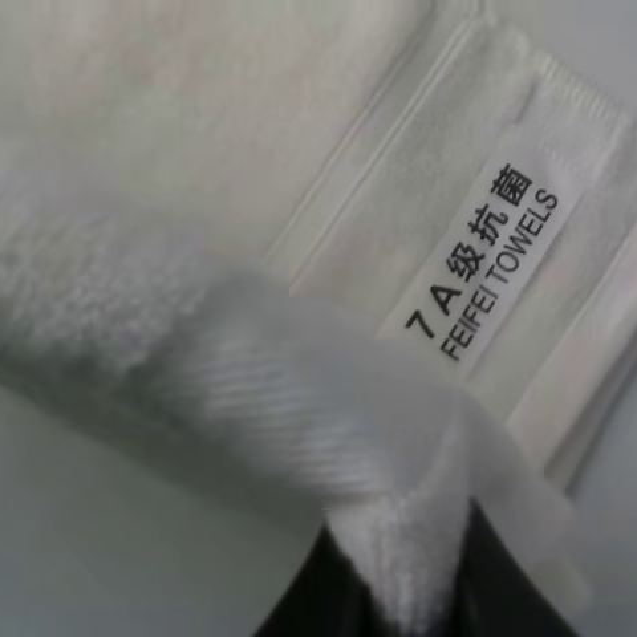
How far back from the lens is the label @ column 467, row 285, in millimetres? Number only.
239
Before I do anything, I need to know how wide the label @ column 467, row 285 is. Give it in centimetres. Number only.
2.8
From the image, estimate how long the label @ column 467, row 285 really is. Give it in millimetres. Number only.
70
